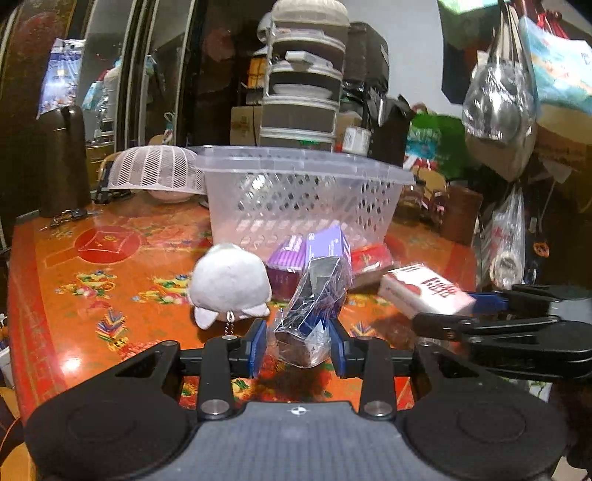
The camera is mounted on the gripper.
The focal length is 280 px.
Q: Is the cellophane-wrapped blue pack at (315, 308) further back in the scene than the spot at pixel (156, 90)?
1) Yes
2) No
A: 2)
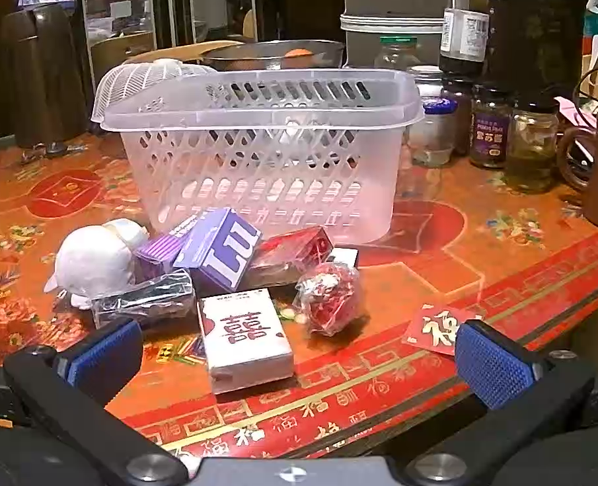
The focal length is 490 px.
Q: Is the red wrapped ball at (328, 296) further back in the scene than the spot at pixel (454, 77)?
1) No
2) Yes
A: 1)
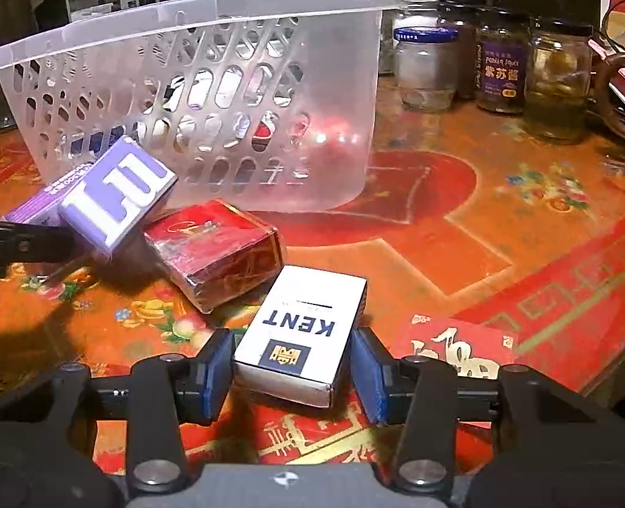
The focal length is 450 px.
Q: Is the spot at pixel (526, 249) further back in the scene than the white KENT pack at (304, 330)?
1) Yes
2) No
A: 1)
